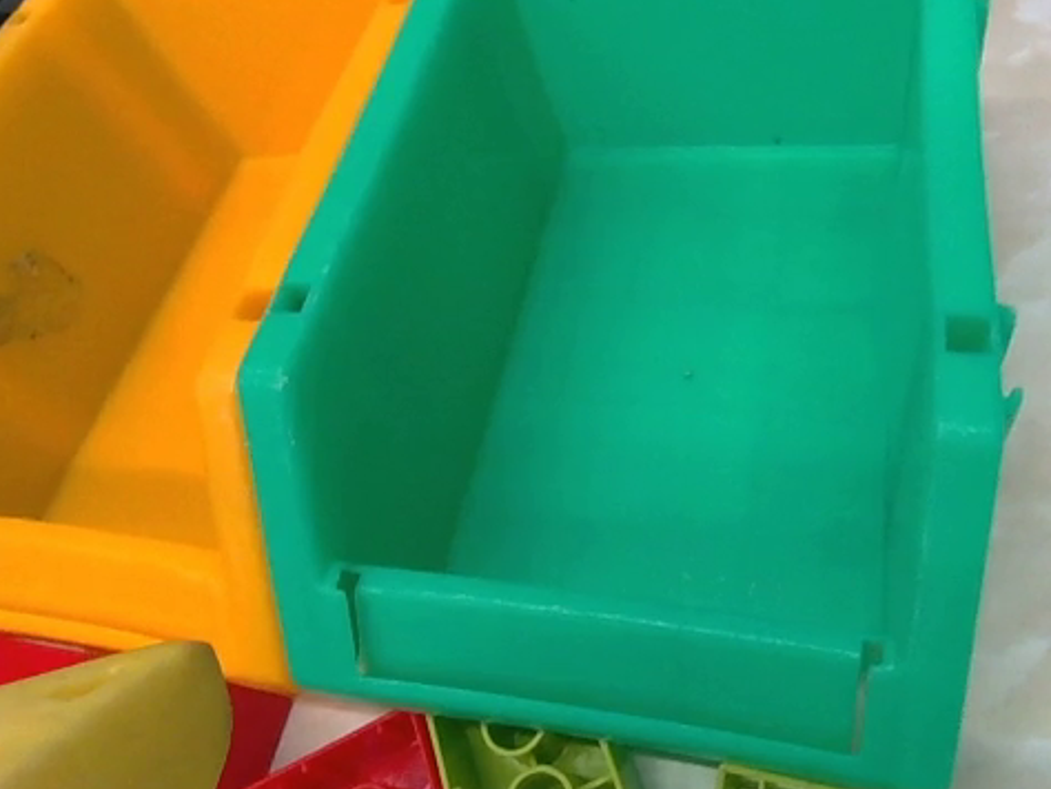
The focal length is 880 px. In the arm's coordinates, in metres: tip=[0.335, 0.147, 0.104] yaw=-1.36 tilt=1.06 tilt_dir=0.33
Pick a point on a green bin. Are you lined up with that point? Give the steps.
Green bin: at (599, 670)
Spot straight below the gripper: (734, 785)
Offset right in the image: about -0.020 m
Offset up in the image: about 0.017 m
Image right, in the arm's axes = (cos(yaw), sin(yaw)) = (cos(-1.36), sin(-1.36)) = (0.209, -0.978)
Image up, in the arm's axes = (-sin(yaw), cos(yaw)) = (0.978, 0.209)
Move = offset right * image right + offset up * image up = -0.020 * (0.209, -0.978) + 0.017 * (0.978, 0.209) = (0.012, 0.023) m
New position = tip + move = (0.335, 0.147) + (0.012, 0.023) = (0.347, 0.170) m
Distance to move = sqrt(0.012^2 + 0.023^2) = 0.026 m
Lined up (within 0.02 m)? 0.026 >= 0.02, so no
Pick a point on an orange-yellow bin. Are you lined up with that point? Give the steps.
Orange-yellow bin: at (87, 557)
Spot straight below the gripper: (734, 785)
Offset right in the image: about -0.132 m
Offset up in the image: about 0.046 m
Image right, in the arm's axes = (cos(yaw), sin(yaw)) = (cos(-1.36), sin(-1.36)) = (0.209, -0.978)
Image up, in the arm's axes = (-sin(yaw), cos(yaw)) = (0.978, 0.209)
Move = offset right * image right + offset up * image up = -0.132 * (0.209, -0.978) + 0.046 * (0.978, 0.209) = (0.017, 0.139) m
New position = tip + move = (0.335, 0.147) + (0.017, 0.139) = (0.352, 0.286) m
Distance to move = sqrt(0.017^2 + 0.139^2) = 0.140 m
Lined up (within 0.02 m)? 0.140 >= 0.02, so no
